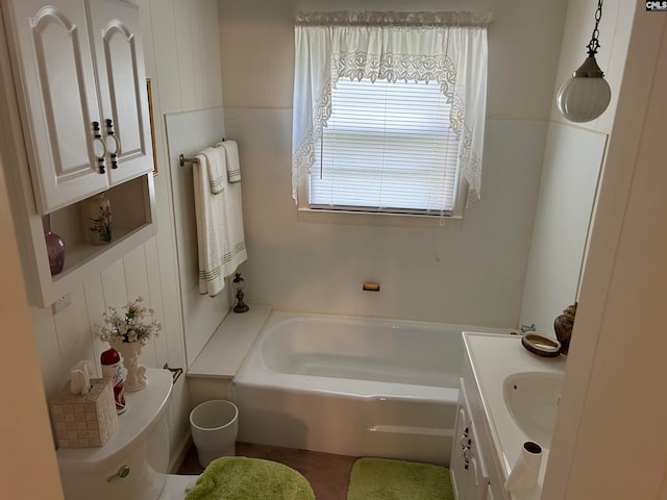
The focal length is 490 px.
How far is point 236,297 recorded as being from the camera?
325cm

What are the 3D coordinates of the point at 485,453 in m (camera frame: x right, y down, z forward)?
(0.51, 0.68, 1.63)

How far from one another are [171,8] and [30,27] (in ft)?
4.24

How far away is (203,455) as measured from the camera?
2385 mm

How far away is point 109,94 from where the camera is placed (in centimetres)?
134

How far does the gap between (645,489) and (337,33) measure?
254 centimetres

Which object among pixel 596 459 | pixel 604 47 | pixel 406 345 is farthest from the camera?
pixel 406 345

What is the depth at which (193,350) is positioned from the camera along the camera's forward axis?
262cm

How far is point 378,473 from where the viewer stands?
241 centimetres

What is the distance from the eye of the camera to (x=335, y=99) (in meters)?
2.79

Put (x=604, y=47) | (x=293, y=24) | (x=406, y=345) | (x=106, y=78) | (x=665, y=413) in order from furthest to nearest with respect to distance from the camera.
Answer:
(x=406, y=345) → (x=293, y=24) → (x=604, y=47) → (x=106, y=78) → (x=665, y=413)

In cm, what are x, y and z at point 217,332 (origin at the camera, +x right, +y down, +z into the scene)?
(-70, 50, 294)

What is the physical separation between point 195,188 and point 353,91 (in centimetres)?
107

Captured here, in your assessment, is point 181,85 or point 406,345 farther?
point 406,345

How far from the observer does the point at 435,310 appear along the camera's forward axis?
3.17 meters

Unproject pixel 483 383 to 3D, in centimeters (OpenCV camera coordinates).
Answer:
(55, 49, 178)

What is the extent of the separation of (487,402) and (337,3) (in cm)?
216

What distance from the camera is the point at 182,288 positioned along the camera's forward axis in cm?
244

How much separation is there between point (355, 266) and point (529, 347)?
1.36 m

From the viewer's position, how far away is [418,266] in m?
3.07

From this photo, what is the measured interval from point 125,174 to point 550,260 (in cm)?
211

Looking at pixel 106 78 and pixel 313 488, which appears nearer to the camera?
pixel 106 78

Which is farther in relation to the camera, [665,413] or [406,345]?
[406,345]
